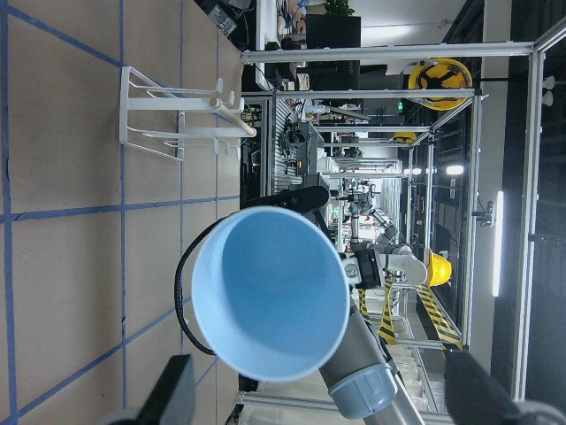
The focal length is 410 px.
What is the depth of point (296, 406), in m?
1.403
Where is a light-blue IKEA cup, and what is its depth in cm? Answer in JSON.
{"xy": [271, 296], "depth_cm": 26.7}
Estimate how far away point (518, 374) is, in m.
1.310
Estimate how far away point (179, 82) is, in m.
0.897
